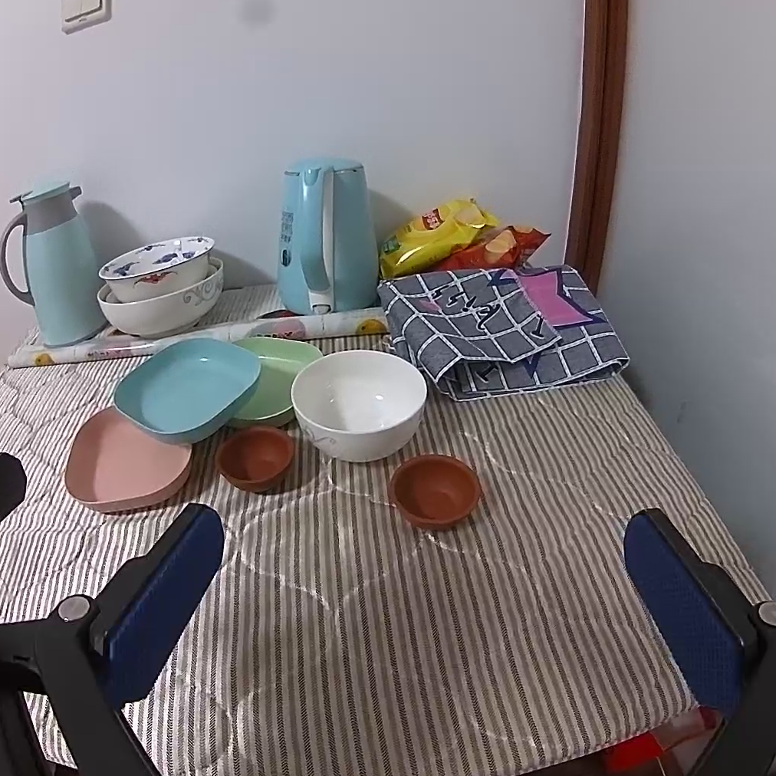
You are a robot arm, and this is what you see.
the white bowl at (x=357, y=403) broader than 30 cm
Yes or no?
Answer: no
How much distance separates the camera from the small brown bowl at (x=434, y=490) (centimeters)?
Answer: 39.2 cm
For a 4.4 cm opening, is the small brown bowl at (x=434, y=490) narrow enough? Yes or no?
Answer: no
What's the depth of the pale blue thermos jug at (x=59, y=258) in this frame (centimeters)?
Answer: 51.5 cm
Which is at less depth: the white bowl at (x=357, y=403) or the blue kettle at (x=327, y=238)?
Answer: the white bowl
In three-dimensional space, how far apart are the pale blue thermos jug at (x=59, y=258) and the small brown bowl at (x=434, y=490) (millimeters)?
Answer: 612 mm
